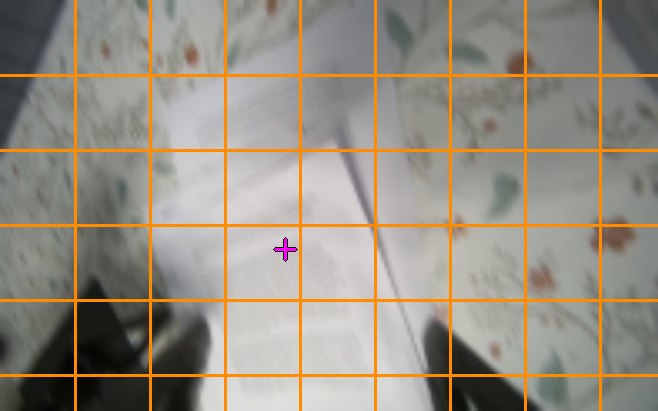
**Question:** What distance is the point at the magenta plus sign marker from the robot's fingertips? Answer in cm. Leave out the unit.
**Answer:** 10.0

